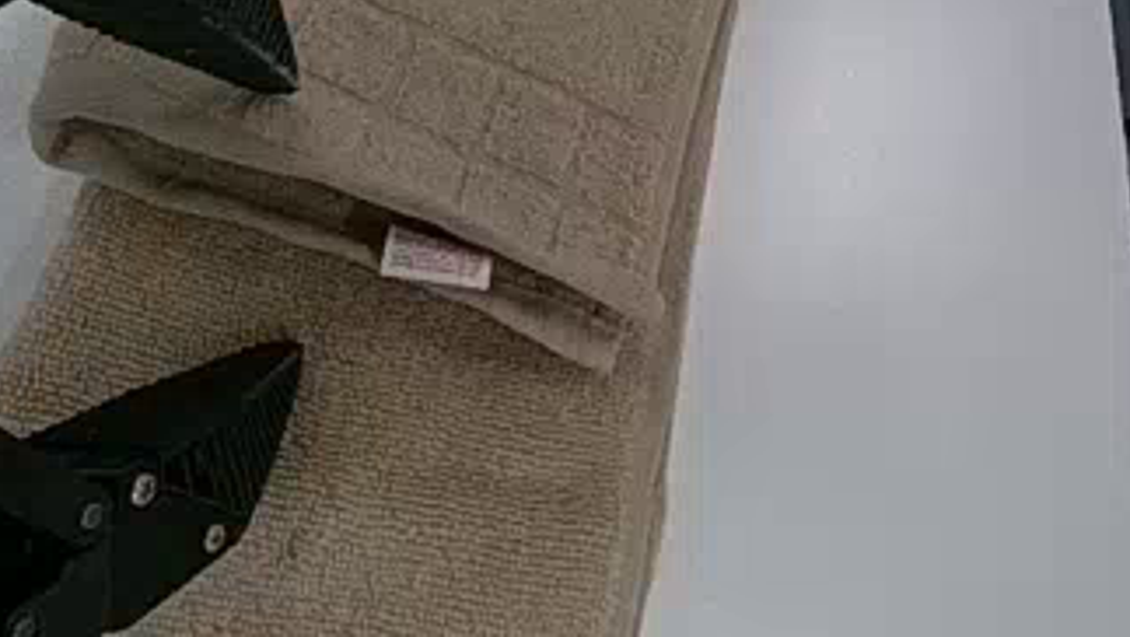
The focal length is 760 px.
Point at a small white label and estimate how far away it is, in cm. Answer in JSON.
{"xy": [435, 260], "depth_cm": 19.0}
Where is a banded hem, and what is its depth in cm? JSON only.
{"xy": [400, 141], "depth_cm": 19.9}
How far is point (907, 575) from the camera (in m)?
0.234
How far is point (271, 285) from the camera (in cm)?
19.3
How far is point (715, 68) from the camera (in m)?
0.253
